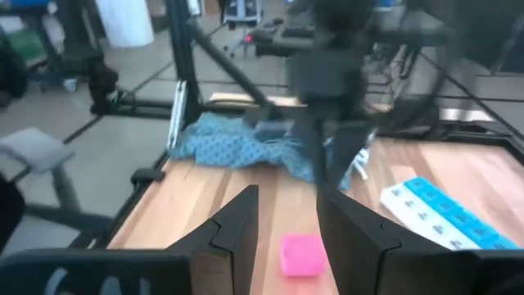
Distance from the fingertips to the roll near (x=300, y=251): two hundred eighty-seven millimetres.
